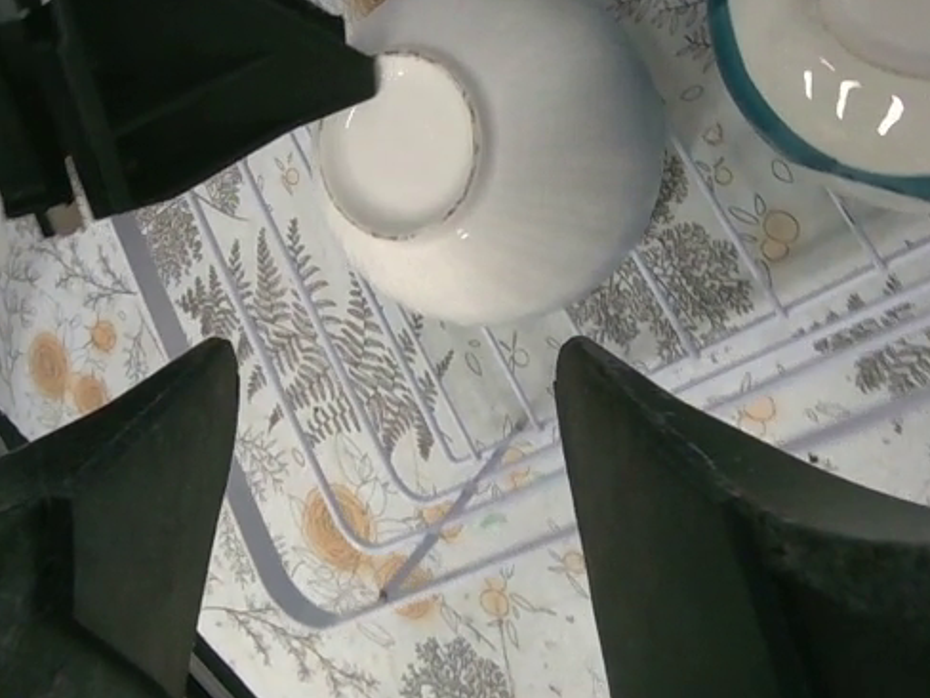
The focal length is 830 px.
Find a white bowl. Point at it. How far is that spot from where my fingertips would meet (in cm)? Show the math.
Where the fingertips would meet: pixel (395, 353), depth ≈ 14.9 cm
White bowl: pixel (490, 166), depth ≈ 22.2 cm
Ahead = object depth - fingertip depth = 22.2 - 14.9 = 7.3 cm
Right of the fingertips ≈ 2.5 cm
Down from the fingertips ≈ -4.1 cm
Distance = sqrt(ahead^2 + right^2 + down^2) = sqrt(7.3^2 + 2.5^2 + (-4.1)^2) = 8.7 cm
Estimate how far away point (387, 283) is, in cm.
25.3
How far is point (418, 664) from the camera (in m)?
0.355
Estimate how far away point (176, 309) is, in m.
0.420
